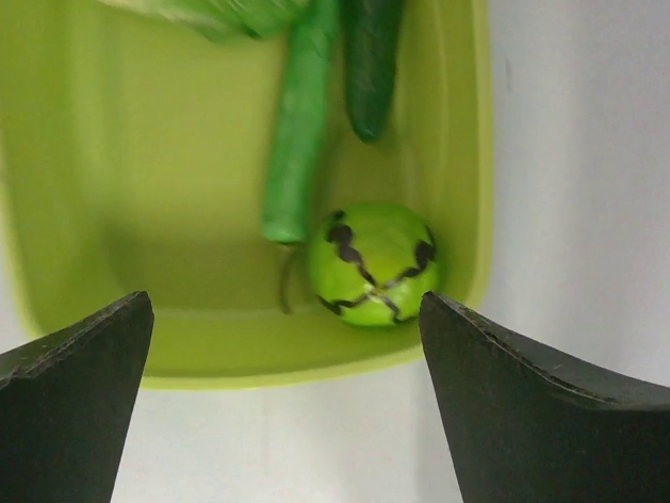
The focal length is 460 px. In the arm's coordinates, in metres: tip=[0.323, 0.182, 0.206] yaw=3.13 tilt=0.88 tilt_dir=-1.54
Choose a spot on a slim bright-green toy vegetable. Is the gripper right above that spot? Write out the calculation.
Slim bright-green toy vegetable: at (300, 129)
Where the gripper would land: (302, 270)
Gap right in the image ≈ 0.000 m
Gap up in the image ≈ 0.096 m
Image right, in the arm's axes = (cos(yaw), sin(yaw)) = (cos(3.13), sin(3.13)) = (-1.000, 0.012)
Image up, in the arm's axes = (-sin(yaw), cos(yaw)) = (-0.012, -1.000)
Move = gap right × image right + gap up × image up = 0.000 × (-1.000, 0.012) + 0.096 × (-0.012, -1.000) = (-0.001, -0.096) m
New position = tip + move = (0.323, 0.182) + (-0.001, -0.096) = (0.322, 0.086) m
Length of the move = √((-0.001)² + (-0.096)²) = 0.096 m
Lined up (within 0.02 m)? 0.096 ≥ 0.02, so no
